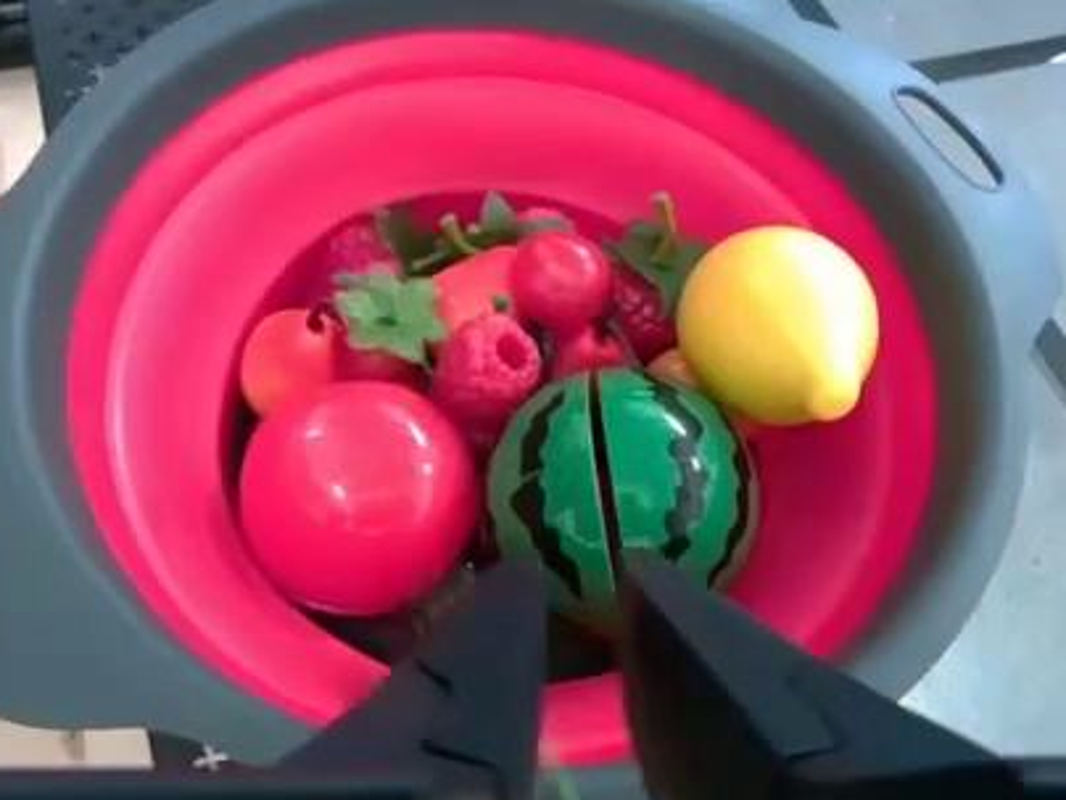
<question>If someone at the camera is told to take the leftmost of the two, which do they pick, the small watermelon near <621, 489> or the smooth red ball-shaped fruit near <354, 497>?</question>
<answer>the smooth red ball-shaped fruit</answer>
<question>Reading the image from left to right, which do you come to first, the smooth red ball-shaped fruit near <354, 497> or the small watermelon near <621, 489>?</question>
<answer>the smooth red ball-shaped fruit</answer>
